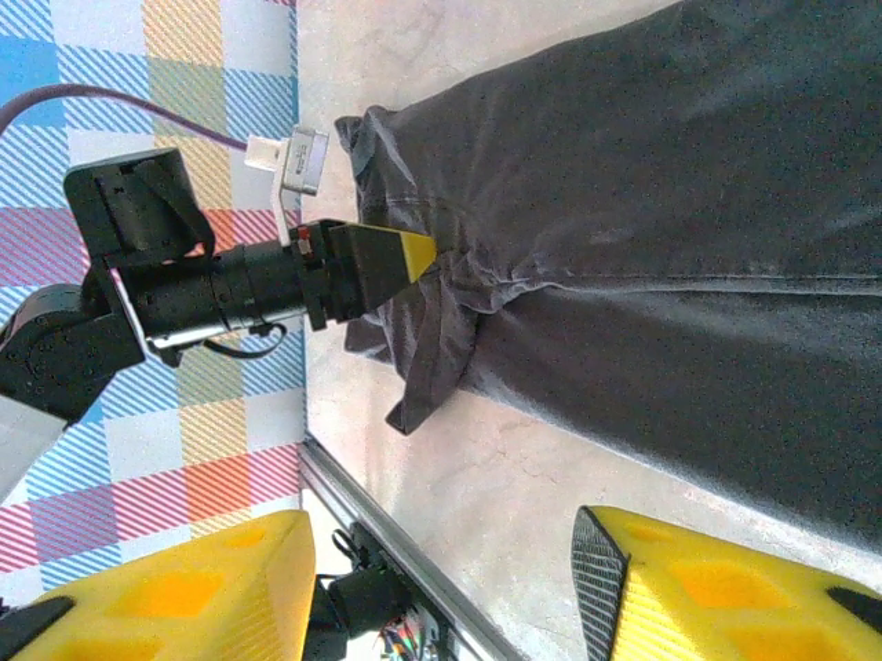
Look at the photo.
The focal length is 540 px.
> From where this photo was taken, how far away is the dark t-shirt at [662, 221], in m?
About 0.261 m.
> In a straight line, how far is the small white connector block at [296, 163] from the fingertips, in m?
About 0.309 m.
> From the wrist cam's point of view, where is the dark t-shirt at [662, 221] relative to the gripper's aim, horizontally and vertically, in m?
Right by 0.108 m / up by 0.006 m.
